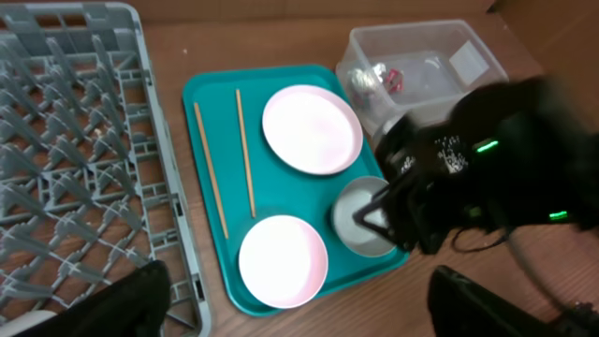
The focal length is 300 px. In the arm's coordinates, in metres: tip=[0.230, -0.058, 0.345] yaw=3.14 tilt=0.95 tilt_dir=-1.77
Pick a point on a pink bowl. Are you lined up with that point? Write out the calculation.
Pink bowl: at (284, 257)
Going straight down, the gripper lands at: (227, 310)
Gap right in the image: about 0.074 m
Gap up in the image: about 0.072 m
Image right, in the arm's axes = (cos(yaw), sin(yaw)) = (cos(3.14), sin(3.14)) = (-1.000, 0.002)
Image up, in the arm's axes = (-sin(yaw), cos(yaw)) = (-0.002, -1.000)
Move = gap right * image right + gap up * image up = 0.074 * (-1.000, 0.002) + 0.072 * (-0.002, -1.000) = (-0.074, -0.072) m
Goal = tip + move = (0.230, -0.058) + (-0.074, -0.072) = (0.156, -0.130) m
Distance to move = sqrt((-0.074)^2 + (-0.072)^2) = 0.103 m
Lined up (within 0.02 m)? 0.103 >= 0.02, so no
